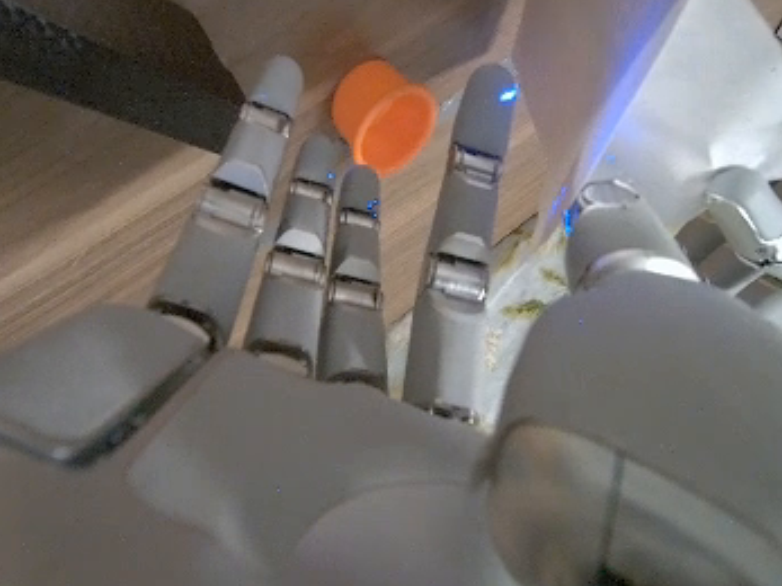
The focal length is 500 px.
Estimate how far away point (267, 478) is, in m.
0.060
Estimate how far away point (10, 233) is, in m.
0.236
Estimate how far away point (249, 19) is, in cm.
23.5
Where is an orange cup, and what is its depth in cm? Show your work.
Position in the image: (381, 107)
Edge pixels: (336, 88), (422, 146)
Size in the image = √((422 - 336)² + (146 - 88)²) = 104 px
Actual size ≈ 6.1 cm
Distance from the camera = focal length · actual size / size in the image = 500 · 6.1 / 104 = 29.3 cm
